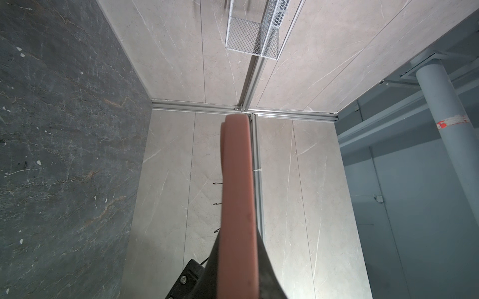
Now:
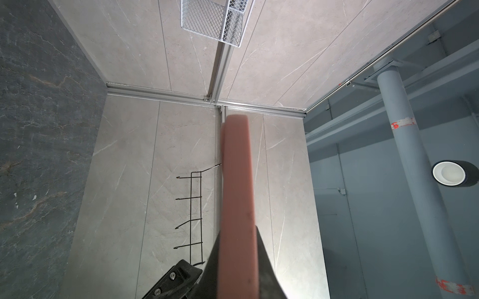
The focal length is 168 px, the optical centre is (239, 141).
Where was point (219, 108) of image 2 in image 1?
[249, 116]
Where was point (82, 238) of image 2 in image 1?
[135, 238]
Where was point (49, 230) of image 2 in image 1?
[114, 229]
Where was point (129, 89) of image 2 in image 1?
[169, 104]
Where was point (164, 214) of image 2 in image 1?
[202, 218]
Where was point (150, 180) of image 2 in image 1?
[189, 186]
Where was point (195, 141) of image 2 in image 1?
hidden
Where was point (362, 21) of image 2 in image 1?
[402, 20]
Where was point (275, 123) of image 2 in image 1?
[305, 128]
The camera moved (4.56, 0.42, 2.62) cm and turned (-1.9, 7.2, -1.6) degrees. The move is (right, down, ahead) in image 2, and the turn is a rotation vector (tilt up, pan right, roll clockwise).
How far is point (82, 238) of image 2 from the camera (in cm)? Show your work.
In image 1: (135, 238)
Lens distortion: small, but non-square pixels can throw off triangulation
Depth ≈ 54.8 cm
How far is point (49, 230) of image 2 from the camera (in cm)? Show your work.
In image 1: (114, 229)
Lens distortion: small, but non-square pixels can throw off triangulation
Depth ≈ 41.1 cm
